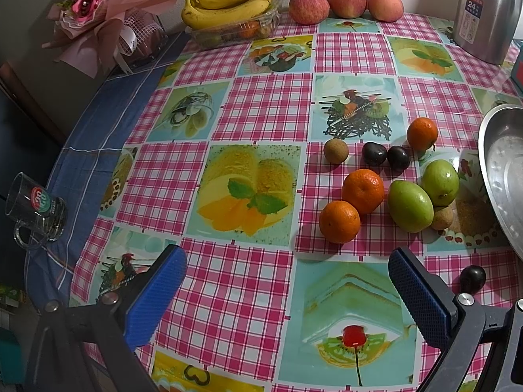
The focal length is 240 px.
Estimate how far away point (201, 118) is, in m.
0.33
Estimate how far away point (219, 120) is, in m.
0.32
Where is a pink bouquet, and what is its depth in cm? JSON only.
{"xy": [104, 22], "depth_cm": 27.8}
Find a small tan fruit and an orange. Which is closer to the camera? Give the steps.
Small tan fruit: pixel (335, 151), depth ≈ 24.2 cm
Orange: pixel (363, 188), depth ≈ 20.4 cm
Depths: 20.4 < 24.2
Closer: orange
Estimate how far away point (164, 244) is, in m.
0.24
